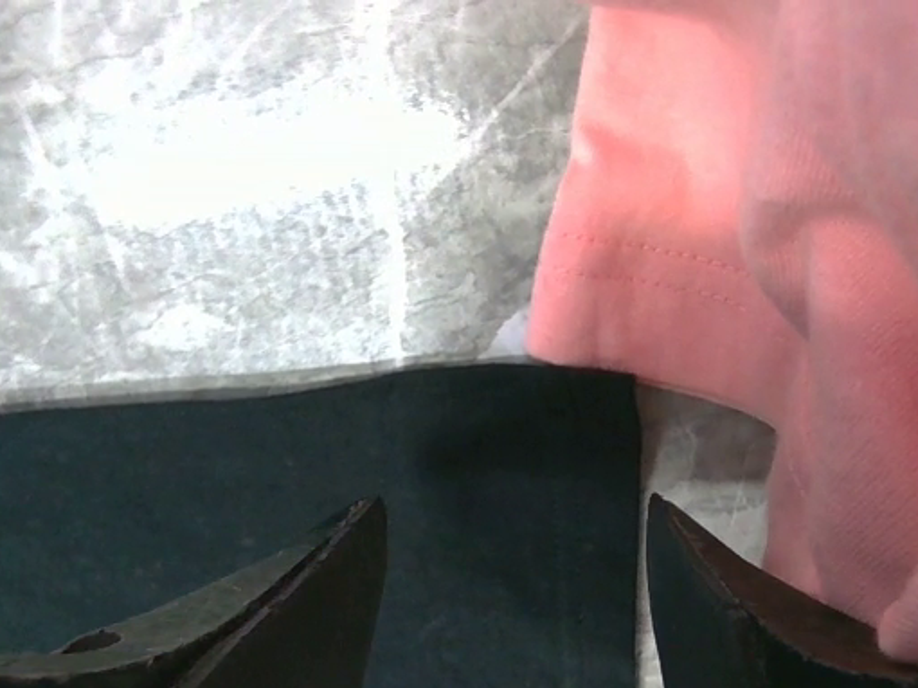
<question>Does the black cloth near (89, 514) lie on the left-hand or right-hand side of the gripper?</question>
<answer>Left.</answer>
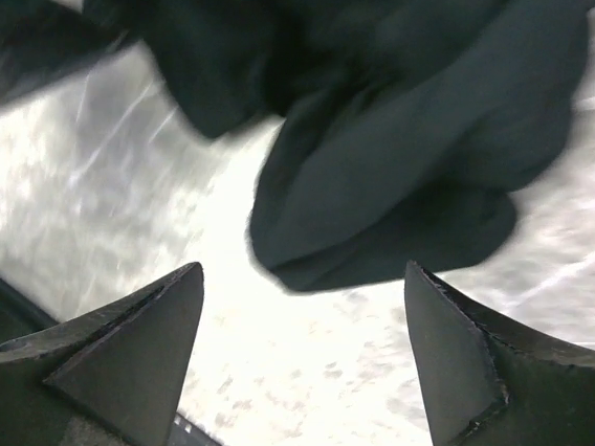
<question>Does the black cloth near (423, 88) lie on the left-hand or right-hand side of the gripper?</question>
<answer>Right.</answer>
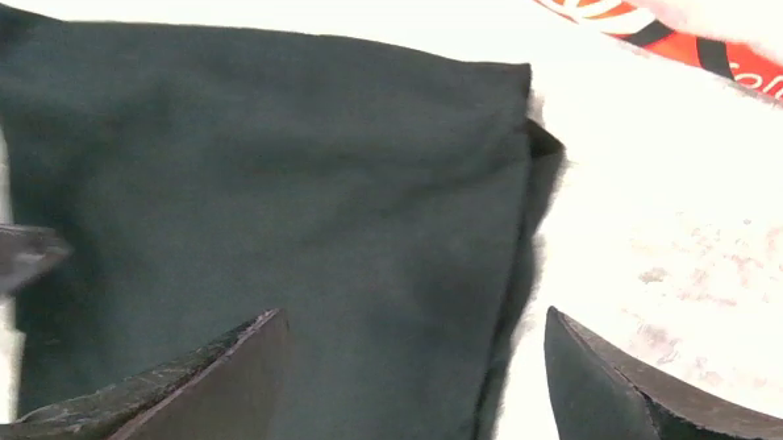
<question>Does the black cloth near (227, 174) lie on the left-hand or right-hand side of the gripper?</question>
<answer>Left.</answer>
